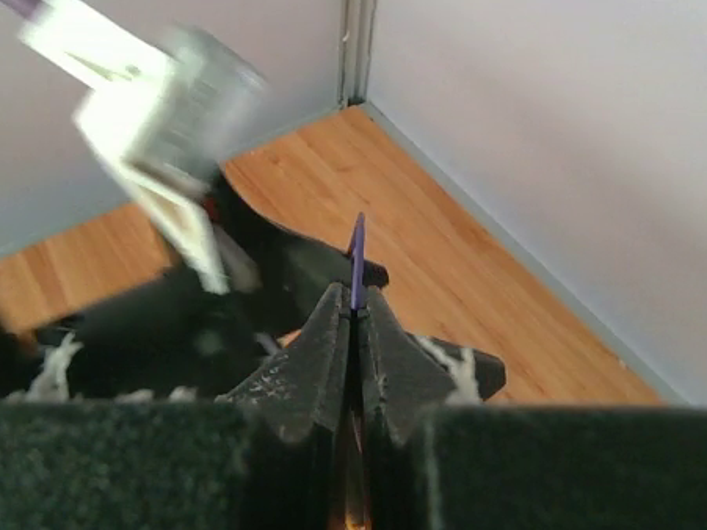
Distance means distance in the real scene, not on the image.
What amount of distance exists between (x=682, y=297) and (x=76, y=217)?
0.681 metres

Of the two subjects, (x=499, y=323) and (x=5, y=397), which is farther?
(x=499, y=323)

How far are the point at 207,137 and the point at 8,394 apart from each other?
0.086 meters

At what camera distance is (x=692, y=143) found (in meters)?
0.489

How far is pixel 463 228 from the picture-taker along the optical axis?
0.732 m

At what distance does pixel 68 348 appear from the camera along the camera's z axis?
20.0cm

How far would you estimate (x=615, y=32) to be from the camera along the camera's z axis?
0.497 m

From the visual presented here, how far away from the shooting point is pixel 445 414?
37 mm

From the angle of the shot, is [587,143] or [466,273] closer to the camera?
[587,143]

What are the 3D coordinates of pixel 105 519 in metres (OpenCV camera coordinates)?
(-0.013, 0.013, 0.033)

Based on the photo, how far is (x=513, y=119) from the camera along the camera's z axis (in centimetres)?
64.9

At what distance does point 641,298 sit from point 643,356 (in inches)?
2.88

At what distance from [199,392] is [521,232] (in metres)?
0.582

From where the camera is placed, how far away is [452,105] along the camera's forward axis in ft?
2.386

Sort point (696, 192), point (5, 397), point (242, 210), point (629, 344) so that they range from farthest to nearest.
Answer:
1. point (629, 344)
2. point (696, 192)
3. point (242, 210)
4. point (5, 397)

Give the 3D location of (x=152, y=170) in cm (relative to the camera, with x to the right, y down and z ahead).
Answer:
(-5.6, -2.7, 17.0)

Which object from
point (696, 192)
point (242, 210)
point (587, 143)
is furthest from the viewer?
point (587, 143)

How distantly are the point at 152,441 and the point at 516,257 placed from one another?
723 mm

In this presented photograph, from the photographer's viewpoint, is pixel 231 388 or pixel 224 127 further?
pixel 231 388

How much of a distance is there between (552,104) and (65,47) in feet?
1.670

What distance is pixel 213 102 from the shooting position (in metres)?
0.171

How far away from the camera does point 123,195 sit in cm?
77.1

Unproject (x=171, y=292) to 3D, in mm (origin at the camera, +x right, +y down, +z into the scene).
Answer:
(-63, 9, 214)
